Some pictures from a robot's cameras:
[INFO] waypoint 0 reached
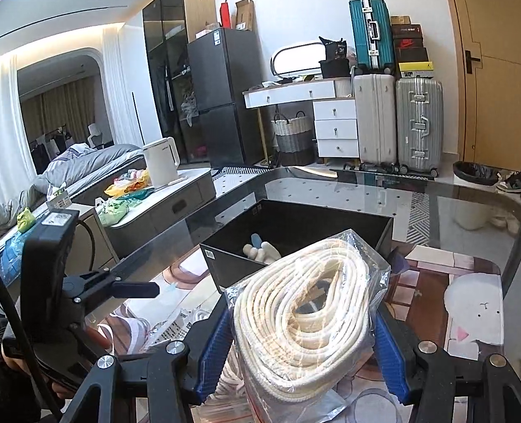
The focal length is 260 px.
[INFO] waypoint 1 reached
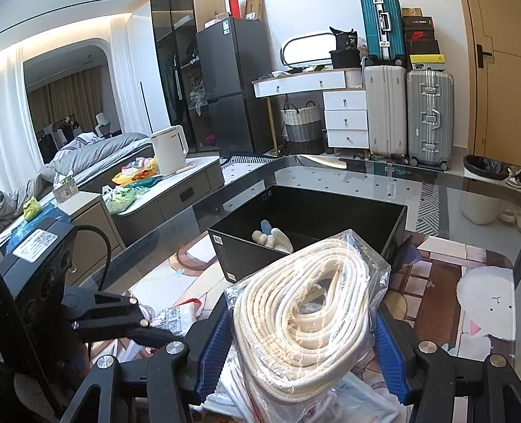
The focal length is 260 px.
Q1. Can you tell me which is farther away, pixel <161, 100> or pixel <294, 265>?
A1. Looking at pixel <161, 100> and pixel <294, 265>, the one further back is pixel <161, 100>.

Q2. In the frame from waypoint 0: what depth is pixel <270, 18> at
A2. The z-distance from the camera to pixel <270, 18> is 2.04 m.

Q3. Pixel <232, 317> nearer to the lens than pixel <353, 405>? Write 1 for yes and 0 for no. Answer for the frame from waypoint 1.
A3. 1

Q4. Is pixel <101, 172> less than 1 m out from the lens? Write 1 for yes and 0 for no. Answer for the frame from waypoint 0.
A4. 0

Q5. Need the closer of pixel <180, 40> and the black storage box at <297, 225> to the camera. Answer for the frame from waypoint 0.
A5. In the comparison between pixel <180, 40> and the black storage box at <297, 225>, the closer to the camera is the black storage box at <297, 225>.

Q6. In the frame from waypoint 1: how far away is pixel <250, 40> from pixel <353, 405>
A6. The estimated distance from pixel <250, 40> to pixel <353, 405> is 2.63 m.

